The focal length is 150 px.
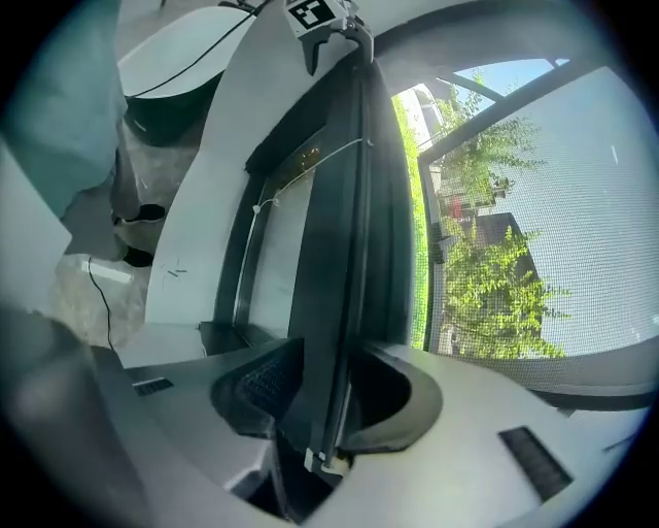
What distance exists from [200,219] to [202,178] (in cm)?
18.6

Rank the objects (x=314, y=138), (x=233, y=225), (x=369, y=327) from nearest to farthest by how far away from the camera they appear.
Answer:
(x=369, y=327) → (x=314, y=138) → (x=233, y=225)

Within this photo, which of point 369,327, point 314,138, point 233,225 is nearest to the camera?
point 369,327

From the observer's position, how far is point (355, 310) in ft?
0.345

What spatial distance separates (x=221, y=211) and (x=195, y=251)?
0.653ft

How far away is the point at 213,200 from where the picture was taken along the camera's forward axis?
1.834 ft

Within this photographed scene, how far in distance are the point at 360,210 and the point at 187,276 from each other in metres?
0.708

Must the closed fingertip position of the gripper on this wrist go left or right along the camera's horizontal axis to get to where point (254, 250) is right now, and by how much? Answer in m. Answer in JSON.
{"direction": "left", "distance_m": 0.286}

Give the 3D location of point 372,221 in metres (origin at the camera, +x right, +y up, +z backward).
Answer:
(0.034, 0.031, -0.115)

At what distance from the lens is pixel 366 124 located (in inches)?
5.15

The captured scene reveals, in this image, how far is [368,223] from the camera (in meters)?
0.115

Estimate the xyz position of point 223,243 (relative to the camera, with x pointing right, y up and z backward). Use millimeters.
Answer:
(-435, 75, -586)

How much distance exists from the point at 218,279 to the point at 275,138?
60.8 centimetres

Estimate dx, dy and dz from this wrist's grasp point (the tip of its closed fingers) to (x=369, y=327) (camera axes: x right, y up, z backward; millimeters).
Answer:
(37, 7, 3)

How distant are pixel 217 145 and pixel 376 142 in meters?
0.826

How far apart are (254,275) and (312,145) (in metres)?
0.529

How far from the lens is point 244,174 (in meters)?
0.631

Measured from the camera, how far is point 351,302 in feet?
0.350

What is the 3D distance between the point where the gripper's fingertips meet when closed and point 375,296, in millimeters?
50

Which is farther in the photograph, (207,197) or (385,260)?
(207,197)

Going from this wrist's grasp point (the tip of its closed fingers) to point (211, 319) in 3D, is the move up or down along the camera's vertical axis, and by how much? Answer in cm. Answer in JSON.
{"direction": "down", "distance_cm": 18.7}

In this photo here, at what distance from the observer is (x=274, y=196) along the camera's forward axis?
0.596 meters

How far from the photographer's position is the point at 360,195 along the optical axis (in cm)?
11.8

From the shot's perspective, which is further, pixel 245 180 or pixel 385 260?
pixel 245 180

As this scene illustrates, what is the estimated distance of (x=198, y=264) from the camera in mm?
527

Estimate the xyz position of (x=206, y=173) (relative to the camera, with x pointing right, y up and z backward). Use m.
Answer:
(-0.533, 0.388, -0.533)

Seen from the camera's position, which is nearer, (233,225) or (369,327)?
(369,327)
